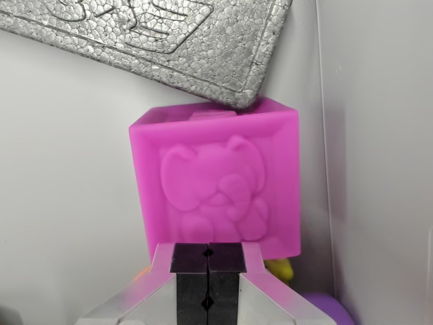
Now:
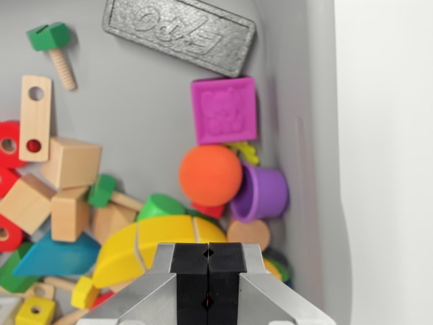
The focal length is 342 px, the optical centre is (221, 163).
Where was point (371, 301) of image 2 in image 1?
out of view
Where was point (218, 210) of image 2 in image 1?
out of view
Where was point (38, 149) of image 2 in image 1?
out of view
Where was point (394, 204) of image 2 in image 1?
out of view
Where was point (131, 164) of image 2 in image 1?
[30, 282]
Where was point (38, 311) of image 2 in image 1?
out of view
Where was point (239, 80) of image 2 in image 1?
[259, 116]
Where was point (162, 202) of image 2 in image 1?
out of view
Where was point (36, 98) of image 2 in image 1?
out of view
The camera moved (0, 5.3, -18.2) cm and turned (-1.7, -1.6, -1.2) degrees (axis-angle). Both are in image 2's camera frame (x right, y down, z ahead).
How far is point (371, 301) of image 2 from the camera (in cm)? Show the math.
Match in image 1: out of view, so can't triangulate
Depth by eye ≈ 43.1 cm
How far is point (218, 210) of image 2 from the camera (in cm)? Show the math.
Match in image 1: out of view, so can't triangulate
Depth by eye ≈ 34.4 cm
